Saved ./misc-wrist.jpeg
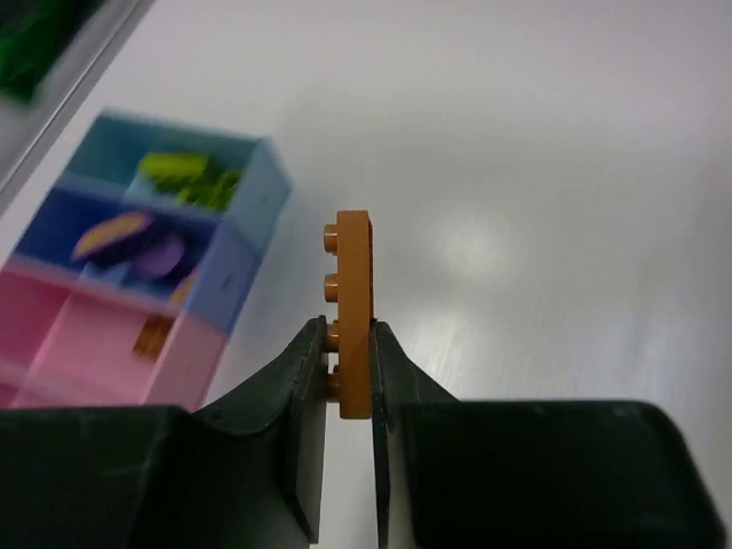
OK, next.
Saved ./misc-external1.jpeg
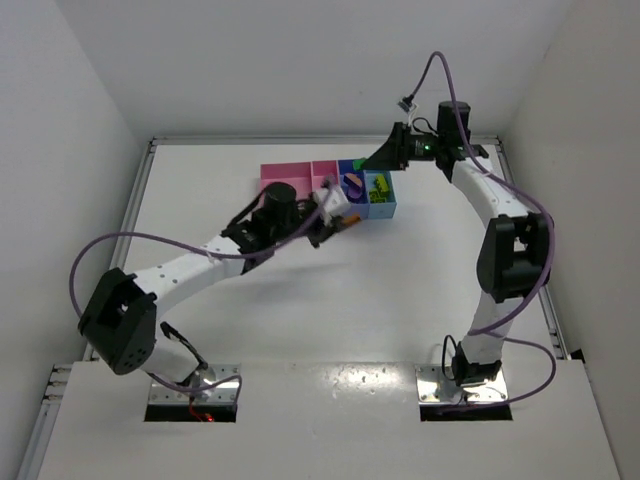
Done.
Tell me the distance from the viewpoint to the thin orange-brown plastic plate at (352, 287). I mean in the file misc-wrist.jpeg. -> About 0.135 m from the camera.
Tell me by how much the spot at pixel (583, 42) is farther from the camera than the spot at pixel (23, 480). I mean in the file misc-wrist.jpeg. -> Approximately 0.404 m.
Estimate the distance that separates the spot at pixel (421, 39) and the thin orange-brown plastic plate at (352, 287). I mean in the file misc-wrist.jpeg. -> They're about 0.417 m apart.
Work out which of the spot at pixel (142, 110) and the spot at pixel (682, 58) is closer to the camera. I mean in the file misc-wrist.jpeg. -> The spot at pixel (682, 58) is in front.
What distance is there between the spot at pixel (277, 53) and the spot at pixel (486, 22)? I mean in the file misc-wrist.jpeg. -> That's roughly 0.224 m.
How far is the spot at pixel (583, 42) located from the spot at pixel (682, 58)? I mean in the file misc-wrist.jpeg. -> About 0.088 m, straight-line.
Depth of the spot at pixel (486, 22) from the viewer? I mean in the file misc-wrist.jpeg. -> Roughly 0.461 m.
